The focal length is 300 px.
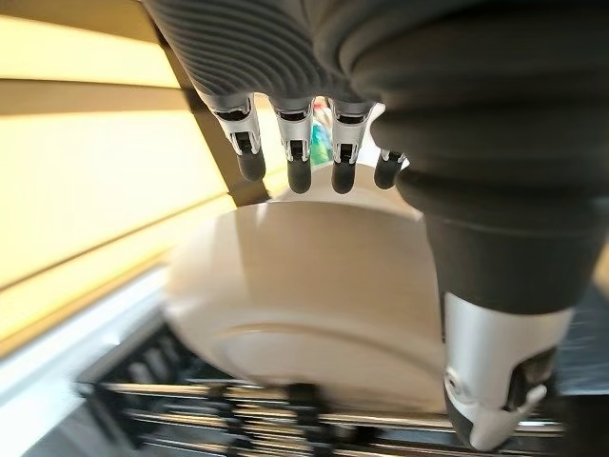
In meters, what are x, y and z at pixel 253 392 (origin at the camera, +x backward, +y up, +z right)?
(-0.229, -0.113, -0.044)

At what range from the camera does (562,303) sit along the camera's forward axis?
62mm

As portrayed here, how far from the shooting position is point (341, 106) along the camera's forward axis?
130 mm

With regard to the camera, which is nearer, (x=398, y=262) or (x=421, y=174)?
(x=421, y=174)

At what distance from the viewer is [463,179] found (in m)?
0.057

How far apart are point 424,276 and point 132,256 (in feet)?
2.076

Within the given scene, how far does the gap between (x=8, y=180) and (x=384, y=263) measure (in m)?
0.588

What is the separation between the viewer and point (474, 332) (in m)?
0.072

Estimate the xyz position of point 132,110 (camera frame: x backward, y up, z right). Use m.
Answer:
(-0.655, 0.295, -0.391)

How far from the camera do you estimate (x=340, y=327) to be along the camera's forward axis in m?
0.143

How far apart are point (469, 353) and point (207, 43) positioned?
0.339 ft

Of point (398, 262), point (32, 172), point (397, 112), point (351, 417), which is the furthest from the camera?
point (32, 172)

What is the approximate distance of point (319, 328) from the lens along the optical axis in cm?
14.9

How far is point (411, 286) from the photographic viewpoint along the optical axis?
0.446ft

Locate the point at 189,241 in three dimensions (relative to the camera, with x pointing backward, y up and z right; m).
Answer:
(-0.170, 0.002, -0.069)

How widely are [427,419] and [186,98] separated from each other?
90.0 cm

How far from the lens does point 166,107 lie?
0.743 metres

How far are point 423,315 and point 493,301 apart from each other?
0.074m

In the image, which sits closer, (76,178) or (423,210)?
(423,210)

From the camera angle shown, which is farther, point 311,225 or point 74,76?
point 74,76

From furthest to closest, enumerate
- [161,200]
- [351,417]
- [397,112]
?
[161,200] → [351,417] → [397,112]

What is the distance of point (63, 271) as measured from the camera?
0.495 metres

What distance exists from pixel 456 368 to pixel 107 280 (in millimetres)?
633
